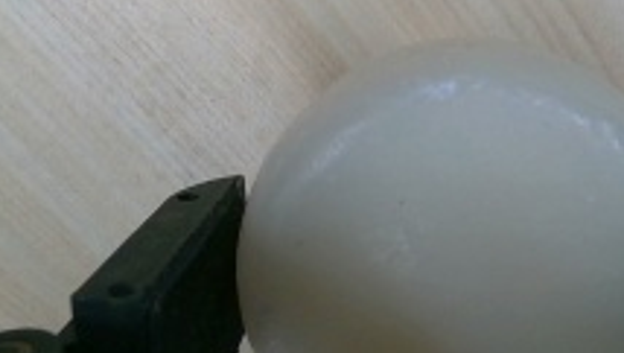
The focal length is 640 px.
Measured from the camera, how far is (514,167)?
7.2 cm

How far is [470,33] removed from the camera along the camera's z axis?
0.144 m

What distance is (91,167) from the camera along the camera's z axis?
166 millimetres

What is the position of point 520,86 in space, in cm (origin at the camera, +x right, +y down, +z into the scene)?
(2.5, -1.1, 7.3)

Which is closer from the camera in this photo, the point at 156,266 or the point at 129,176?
the point at 156,266

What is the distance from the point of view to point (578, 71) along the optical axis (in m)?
0.077

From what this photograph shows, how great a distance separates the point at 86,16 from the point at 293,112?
5.2cm

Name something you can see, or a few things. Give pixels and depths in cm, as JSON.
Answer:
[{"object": "smooth white ball", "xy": [470, 266], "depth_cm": 7.6}]

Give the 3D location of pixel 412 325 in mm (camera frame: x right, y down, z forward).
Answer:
(13, 19, 80)

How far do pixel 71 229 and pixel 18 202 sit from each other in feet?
0.046

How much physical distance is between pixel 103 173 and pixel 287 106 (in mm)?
49

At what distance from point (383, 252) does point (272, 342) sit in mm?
21

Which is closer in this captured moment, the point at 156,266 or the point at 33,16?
the point at 156,266

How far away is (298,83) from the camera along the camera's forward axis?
0.153m

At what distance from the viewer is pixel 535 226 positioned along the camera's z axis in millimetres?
73

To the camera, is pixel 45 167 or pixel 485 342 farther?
pixel 45 167

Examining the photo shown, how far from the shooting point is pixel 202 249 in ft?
0.266

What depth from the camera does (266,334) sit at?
0.285 feet
